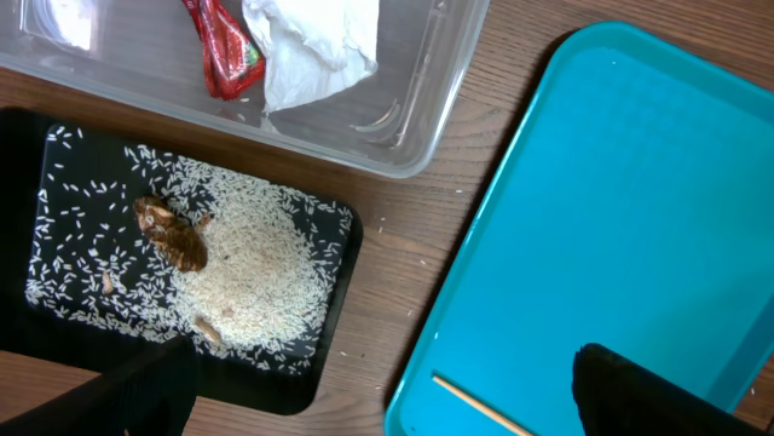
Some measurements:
Do you know how wide the brown scrap at pixel x=175, y=240 is? Reply in plain English.
I'd estimate 2.8 cm.
Estimate the true distance between the brown scrap at pixel x=175, y=240 and the red wrapper at pixel x=235, y=64. Reply in plain English.
The distance is about 14.1 cm.
In the real world, how long is the brown scrap at pixel x=175, y=240? Reply in plain English.
close to 7.4 cm
how far the white napkin at pixel x=312, y=34 from the black tray at pixel x=41, y=337
Reply in plain English.
Roughly 33.6 cm.
I'm trying to tell which is farther from the camera, the black tray at pixel x=41, y=337 or the white napkin at pixel x=312, y=34. Reply in plain English.
Probably the black tray.
what is distance of the red wrapper at pixel x=235, y=64 to the camera
Reply in plain English.
About 27.7 cm from the camera.
